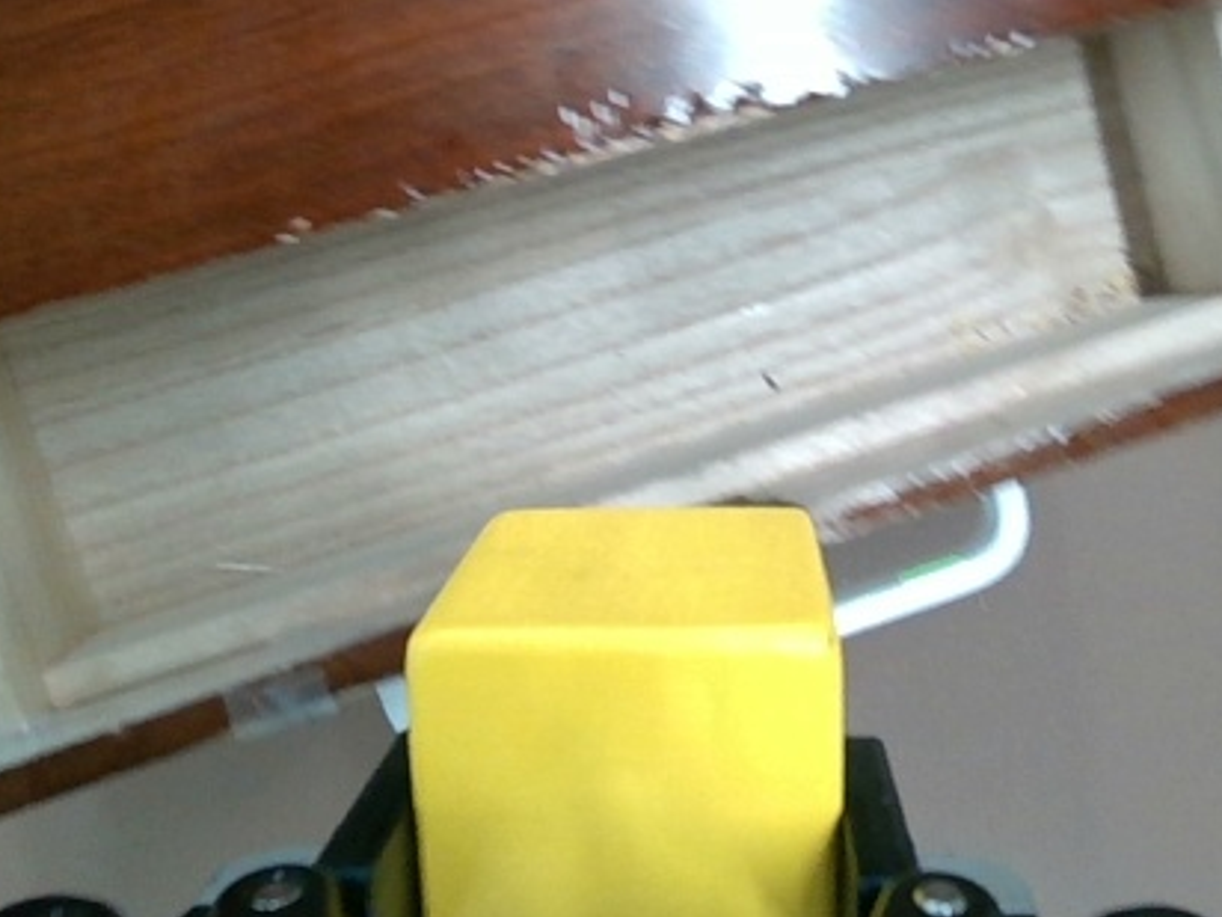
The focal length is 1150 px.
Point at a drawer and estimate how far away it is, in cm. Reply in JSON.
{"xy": [570, 378], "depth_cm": 30.7}
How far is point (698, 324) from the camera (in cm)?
31.1
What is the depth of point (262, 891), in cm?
11.5
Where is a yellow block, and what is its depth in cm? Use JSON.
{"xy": [627, 746], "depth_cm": 13.2}
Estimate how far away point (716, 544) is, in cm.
16.1
